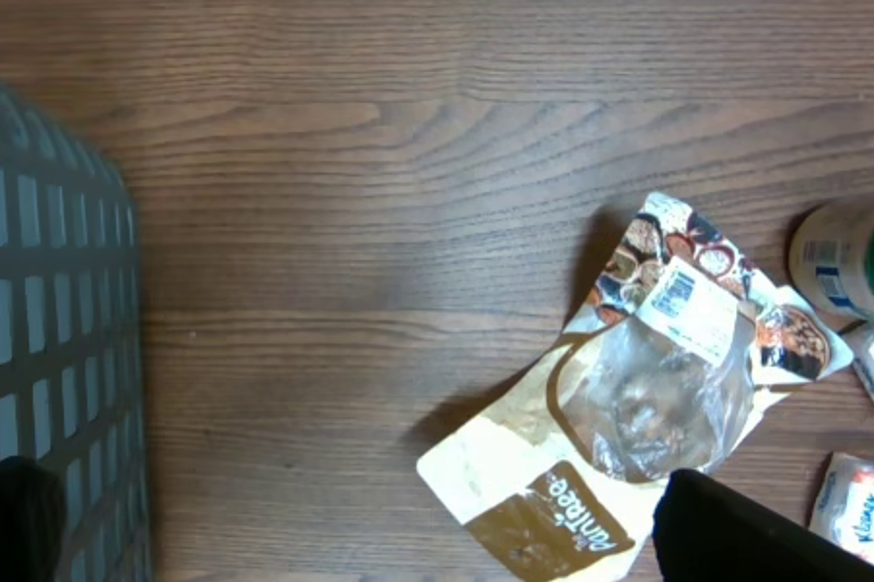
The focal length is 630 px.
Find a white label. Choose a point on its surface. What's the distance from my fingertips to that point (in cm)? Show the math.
Where the fingertips would meet: at (347, 497), depth ≈ 9.5 cm
White label: at (688, 309), depth ≈ 32.1 cm
Forward = object depth - fingertip depth = 32.1 - 9.5 = 22.6 cm
Right of the fingertips ≈ 17.3 cm
Down from the fingertips ≈ -1.6 cm
Distance = sqrt(forward^2 + right^2 + down^2) = sqrt(22.6^2 + 17.3^2 + (-1.6)^2) = 28.5 cm
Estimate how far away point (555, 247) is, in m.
0.370
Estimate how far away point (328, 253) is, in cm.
37.6
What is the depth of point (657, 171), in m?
0.366
